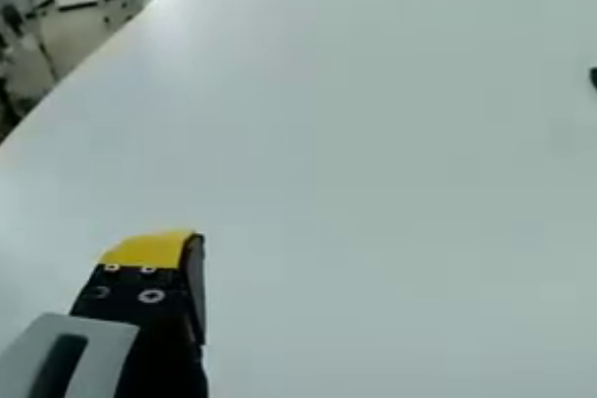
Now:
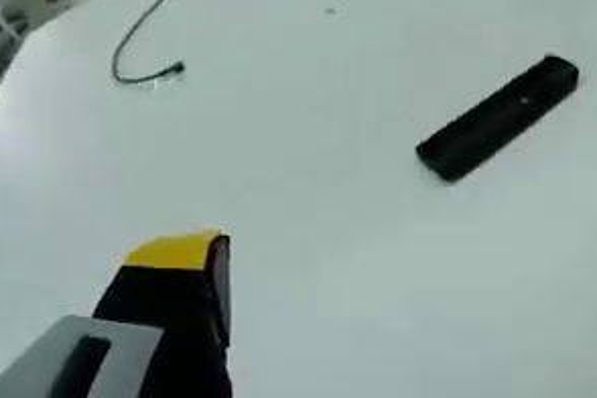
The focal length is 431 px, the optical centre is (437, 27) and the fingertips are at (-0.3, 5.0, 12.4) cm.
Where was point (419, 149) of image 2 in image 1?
[593, 70]
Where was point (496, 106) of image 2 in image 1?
out of view
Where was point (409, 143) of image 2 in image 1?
[584, 67]
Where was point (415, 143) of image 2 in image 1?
[591, 66]
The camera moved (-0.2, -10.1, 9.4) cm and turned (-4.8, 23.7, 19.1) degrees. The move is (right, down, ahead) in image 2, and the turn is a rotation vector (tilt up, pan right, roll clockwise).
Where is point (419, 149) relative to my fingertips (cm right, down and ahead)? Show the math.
In image 1: (593, 70)
Lens distortion: small
With the camera's turn undone = (593, 70) rotated by (4.8, -23.7, -19.1) degrees = (410, 11)
Disparity in y = 11 - 149 = -138 px
Pixels from centre = 11 - 27 = -16 px
Depth = (focal length * move down - pixels from centre * move ahead) / disparity = (431 * (-10.1) - (-16) * 9.4) / (-138) = (-4353.1 - (-150.4)) / (-138) = -4202.7 / (-138) = 30.5 cm
Right of the camera: about -1.3 cm
Down from the camera: about 8.9 cm
Offset = (right, down, depth) - fingertips = (-1.3, 8.9, 30.5) - (-0.3, 5.0, 12.4) = (-1.0, 3.9, 18.1) cm
Between the fingers? no
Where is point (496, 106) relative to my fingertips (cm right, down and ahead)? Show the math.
In image 1: out of view, so can't triangulate
Depth: about 32.8 cm
Right of the camera: about 4.6 cm
Down from the camera: about 6.2 cm
Offset = (right, down, depth) - fingertips = (4.6, 6.2, 32.8) - (-0.3, 5.0, 12.4) = (4.9, 1.2, 20.4) cm
Between the fingers? no
